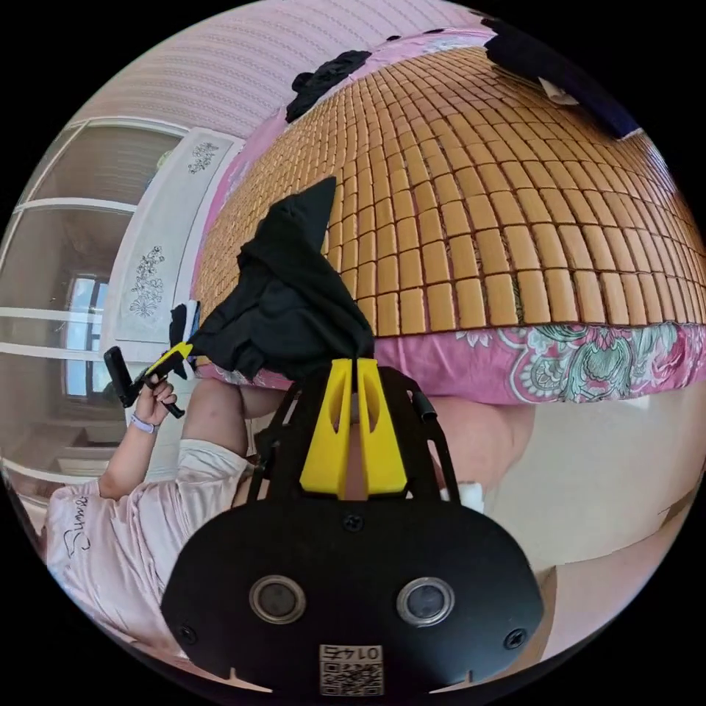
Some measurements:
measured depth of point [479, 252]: 13.2 centimeters
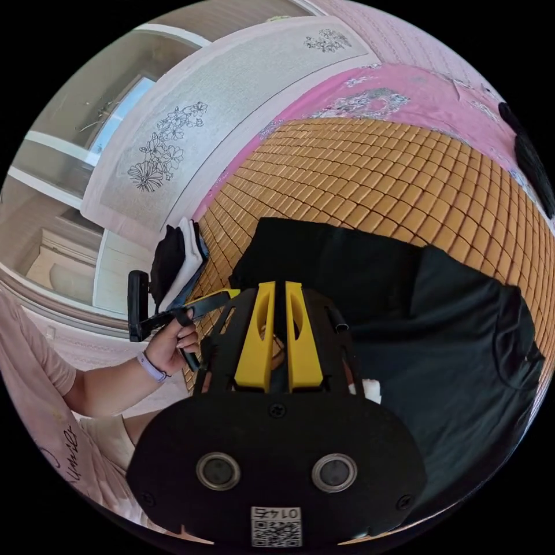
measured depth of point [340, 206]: 19.2 centimeters
